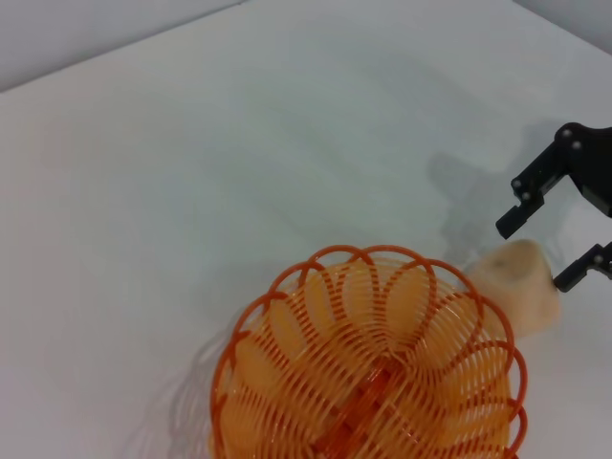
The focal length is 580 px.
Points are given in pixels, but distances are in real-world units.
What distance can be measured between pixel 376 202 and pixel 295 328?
0.527 ft

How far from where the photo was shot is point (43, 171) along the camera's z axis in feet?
1.166

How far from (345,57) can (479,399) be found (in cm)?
36.3

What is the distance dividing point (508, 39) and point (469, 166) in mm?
285

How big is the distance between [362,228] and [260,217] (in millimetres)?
73

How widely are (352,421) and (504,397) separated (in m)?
0.075

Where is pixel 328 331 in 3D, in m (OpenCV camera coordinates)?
(0.015, 0.053, 0.310)

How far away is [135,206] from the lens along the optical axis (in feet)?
1.173

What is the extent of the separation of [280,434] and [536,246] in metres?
0.204

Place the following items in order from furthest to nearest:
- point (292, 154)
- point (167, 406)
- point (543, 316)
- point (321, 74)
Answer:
point (321, 74), point (292, 154), point (543, 316), point (167, 406)

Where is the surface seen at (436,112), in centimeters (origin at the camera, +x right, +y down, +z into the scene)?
(12.5, -11.0, 53.5)

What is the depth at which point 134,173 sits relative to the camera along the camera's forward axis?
0.375 m

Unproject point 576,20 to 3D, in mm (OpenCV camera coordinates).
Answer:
(361, -277, 769)

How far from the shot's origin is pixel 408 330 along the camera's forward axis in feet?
1.069

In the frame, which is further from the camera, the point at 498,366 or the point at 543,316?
the point at 543,316

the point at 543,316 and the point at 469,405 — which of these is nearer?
the point at 469,405

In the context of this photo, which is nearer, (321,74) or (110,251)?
(110,251)

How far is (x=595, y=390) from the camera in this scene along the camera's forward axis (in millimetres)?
367

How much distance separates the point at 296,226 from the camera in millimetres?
386

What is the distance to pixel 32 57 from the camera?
0.408 meters

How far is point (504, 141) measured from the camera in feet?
1.761

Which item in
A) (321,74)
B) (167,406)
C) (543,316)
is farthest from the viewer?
(321,74)

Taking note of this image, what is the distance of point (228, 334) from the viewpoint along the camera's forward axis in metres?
0.317
